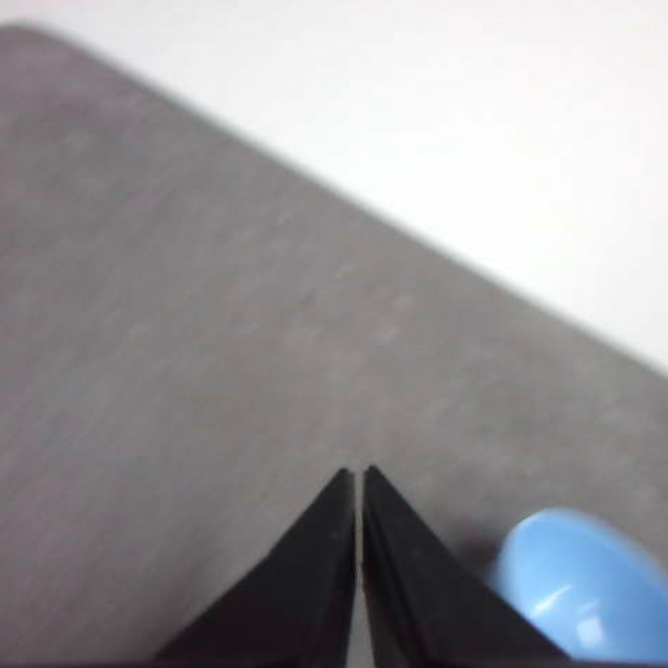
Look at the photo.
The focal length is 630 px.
(1) Tell me the gap between the fingertips and the bowl at column 569, row 571.
Solution: 10.4 inches
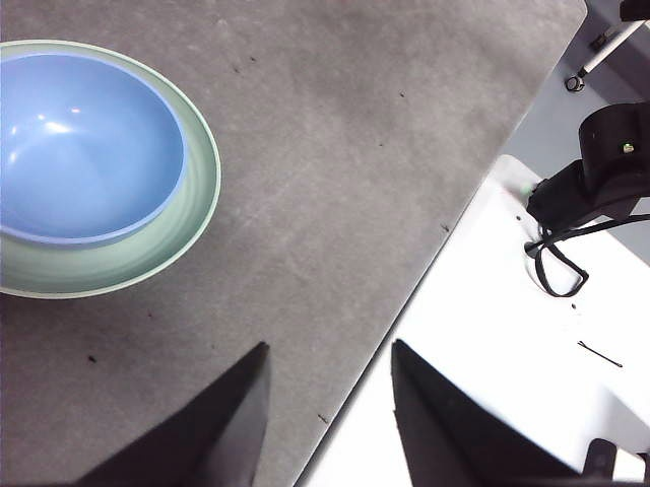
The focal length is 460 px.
(2) Tell me the gap between the fingertips and the bowl at column 93, row 147.
Solution: 10.6 inches
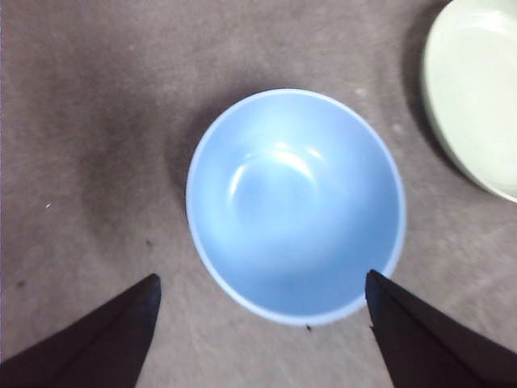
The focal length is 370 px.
(3) Tell me the gap between the fingertips and the bowl at column 296, row 205.
Solution: 5.6 inches
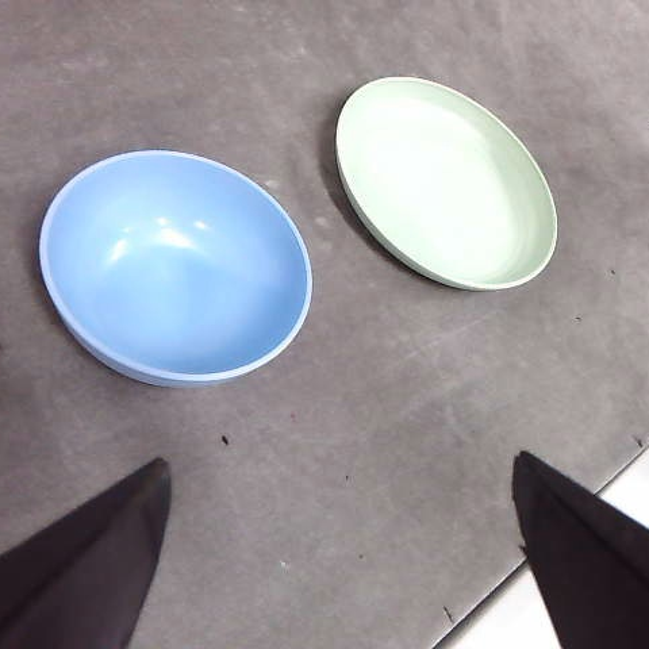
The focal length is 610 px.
(4) Tell me the gap between the fingertips and the bowl at column 176, row 267.
Solution: 10.4 inches
